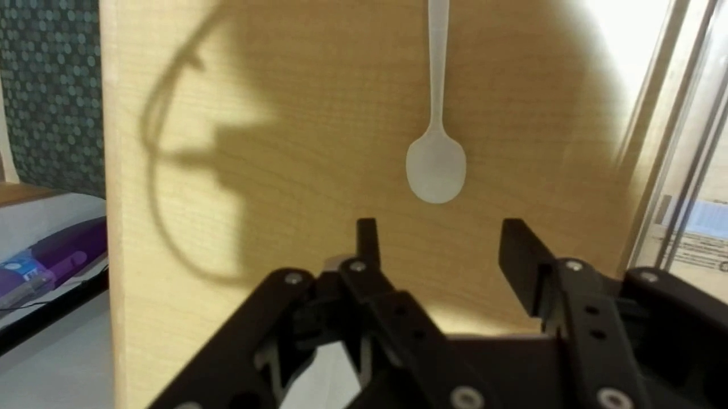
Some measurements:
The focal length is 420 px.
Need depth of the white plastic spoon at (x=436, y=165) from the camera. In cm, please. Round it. About 25 centimetres from the camera.
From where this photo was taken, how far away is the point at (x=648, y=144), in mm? The camera is 219 millimetres from the point at (x=648, y=144).
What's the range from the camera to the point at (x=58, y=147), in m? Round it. It's about 0.69 metres away.
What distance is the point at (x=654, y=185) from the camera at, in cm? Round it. The depth is 22 centimetres.
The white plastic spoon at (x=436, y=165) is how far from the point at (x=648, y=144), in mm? Somewhere around 110 millimetres.
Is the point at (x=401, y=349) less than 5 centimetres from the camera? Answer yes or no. No
